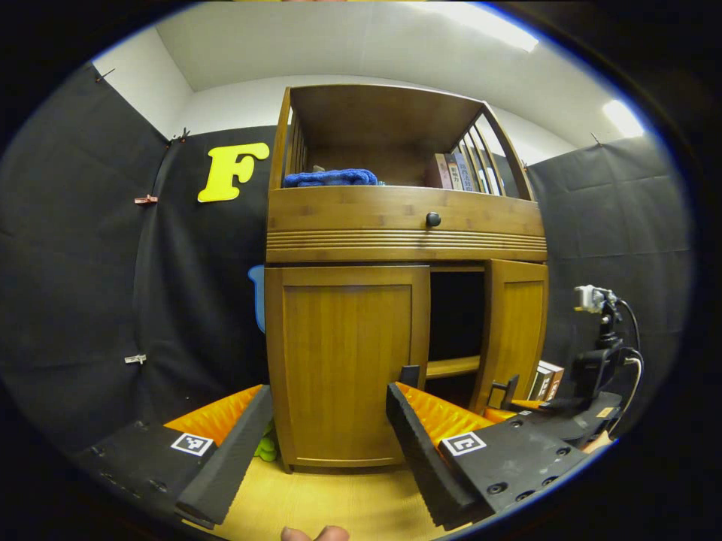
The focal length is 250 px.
**Question:** Point (231, 372) or point (295, 367): which one is nearer the camera?
**Answer:** point (295, 367)

**Question:** Point (293, 137) or point (411, 361): which one is nearer the camera?
**Answer:** point (411, 361)

**Question:** what depth is point (178, 324) at
(Unit: inches) No need to be exact.
**Answer:** 28 inches

**Question:** Kindly provide the distance between point (222, 204) and point (411, 361). (Unit: inches) No need to be exact.
**Answer:** 34 inches

**Question:** Work out how far point (146, 277) is from the camera's viewpoint. (Unit: inches) No need to be exact.
**Answer:** 25 inches

**Question:** What is the distance between the camera and point (222, 204) (inches)? No need to be exact.
**Answer:** 31 inches

**Question:** What's the distance between point (231, 372) and point (295, 367) (inches)? No need to be exact.
**Answer:** 23 inches

